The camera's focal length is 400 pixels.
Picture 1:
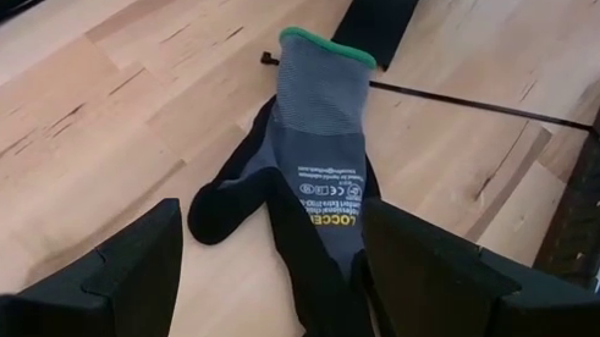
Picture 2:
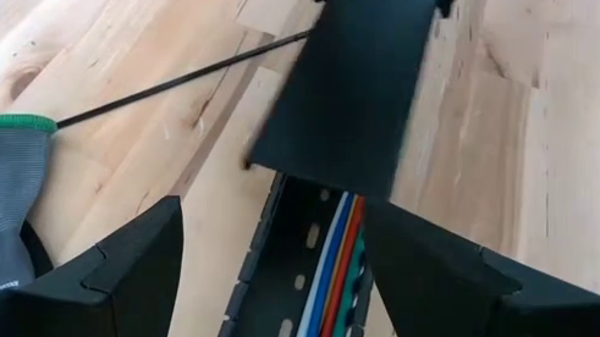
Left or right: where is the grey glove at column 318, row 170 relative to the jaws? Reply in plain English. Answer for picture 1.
That's right.
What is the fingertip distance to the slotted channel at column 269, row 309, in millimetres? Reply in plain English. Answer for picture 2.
100 millimetres away.
